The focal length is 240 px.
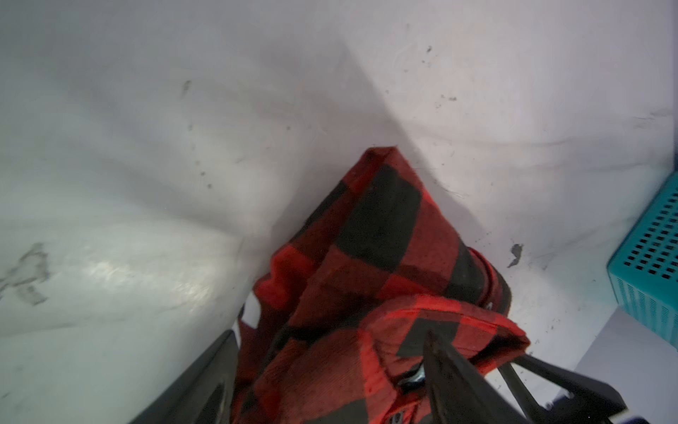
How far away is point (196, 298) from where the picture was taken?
0.414ft

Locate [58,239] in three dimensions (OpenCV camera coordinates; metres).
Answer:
(-0.110, 0.011, 0.095)

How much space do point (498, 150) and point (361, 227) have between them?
0.518ft

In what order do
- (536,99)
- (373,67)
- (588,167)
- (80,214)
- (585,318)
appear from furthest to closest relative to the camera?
(585,318)
(588,167)
(536,99)
(373,67)
(80,214)

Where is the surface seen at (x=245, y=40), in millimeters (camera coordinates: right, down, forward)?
(-37, -66, 99)

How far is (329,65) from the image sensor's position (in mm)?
116

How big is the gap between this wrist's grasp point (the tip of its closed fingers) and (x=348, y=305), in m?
0.019

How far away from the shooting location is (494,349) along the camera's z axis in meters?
0.163

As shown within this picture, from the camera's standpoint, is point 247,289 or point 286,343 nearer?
point 286,343

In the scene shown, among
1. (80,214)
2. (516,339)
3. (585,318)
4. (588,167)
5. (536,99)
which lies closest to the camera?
(80,214)

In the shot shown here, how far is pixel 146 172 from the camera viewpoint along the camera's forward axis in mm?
100

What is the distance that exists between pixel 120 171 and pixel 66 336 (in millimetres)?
76

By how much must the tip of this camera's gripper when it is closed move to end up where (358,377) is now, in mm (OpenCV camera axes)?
(11, 14, 3)

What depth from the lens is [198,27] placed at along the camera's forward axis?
0.092 m

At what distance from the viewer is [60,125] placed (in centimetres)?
8.5

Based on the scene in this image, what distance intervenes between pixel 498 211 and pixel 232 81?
23.2 centimetres

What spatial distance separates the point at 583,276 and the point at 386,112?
0.470 metres

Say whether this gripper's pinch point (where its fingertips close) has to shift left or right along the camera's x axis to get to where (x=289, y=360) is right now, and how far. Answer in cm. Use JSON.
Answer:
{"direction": "left", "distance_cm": 1.8}

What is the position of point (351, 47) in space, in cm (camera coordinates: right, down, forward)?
(0.9, -7.5, 11.8)

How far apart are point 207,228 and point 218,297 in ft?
0.128

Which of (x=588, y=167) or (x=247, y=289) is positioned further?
(x=588, y=167)

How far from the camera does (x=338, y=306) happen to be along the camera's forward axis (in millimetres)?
108

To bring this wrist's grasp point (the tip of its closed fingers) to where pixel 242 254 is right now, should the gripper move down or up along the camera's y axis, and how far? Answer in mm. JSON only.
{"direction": "up", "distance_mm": 28}

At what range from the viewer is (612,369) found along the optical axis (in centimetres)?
55.3

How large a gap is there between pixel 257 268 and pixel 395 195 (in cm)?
8.5

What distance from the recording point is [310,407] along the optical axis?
9.3 cm
